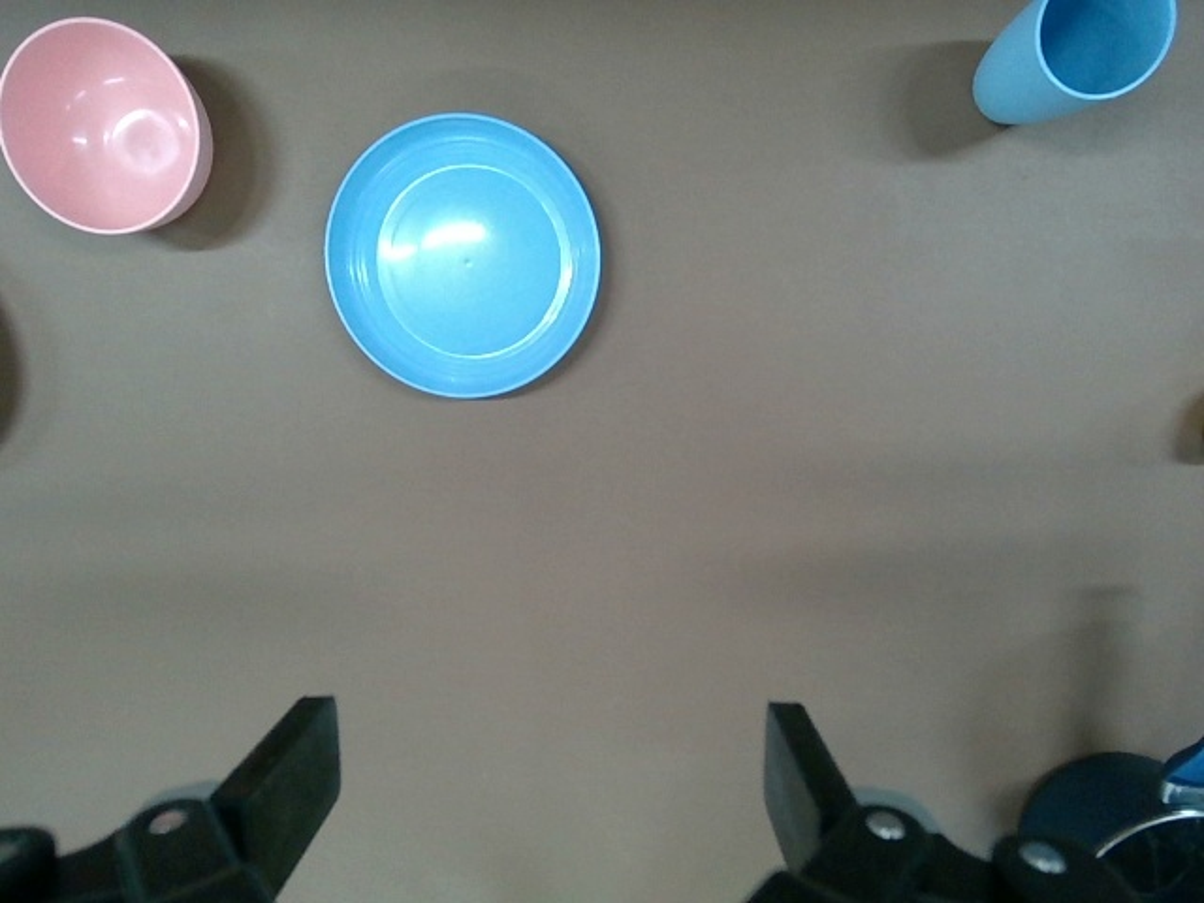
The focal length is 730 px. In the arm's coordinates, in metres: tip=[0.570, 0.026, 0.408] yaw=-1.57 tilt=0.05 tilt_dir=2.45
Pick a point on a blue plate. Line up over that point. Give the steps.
Blue plate: at (461, 230)
Spot straight below the gripper: (604, 450)
Error right in the image ≈ -0.104 m
Error up in the image ≈ 0.166 m
Image right, in the arm's axes = (cos(yaw), sin(yaw)) = (cos(-1.57), sin(-1.57)) = (0.001, -1.000)
Image up, in the arm's axes = (-sin(yaw), cos(yaw)) = (1.000, 0.001)
Move = error right * image right + error up * image up = -0.104 * (0.001, -1.000) + 0.166 * (1.000, 0.001) = (0.166, 0.104) m
Target = tip + move = (0.570, 0.026) + (0.166, 0.104) = (0.736, 0.130) m
Distance to move = sqrt(0.166^2 + 0.104^2) = 0.196 m
Lined up before moving (within 0.02 m)? 0.196 >= 0.02, so no
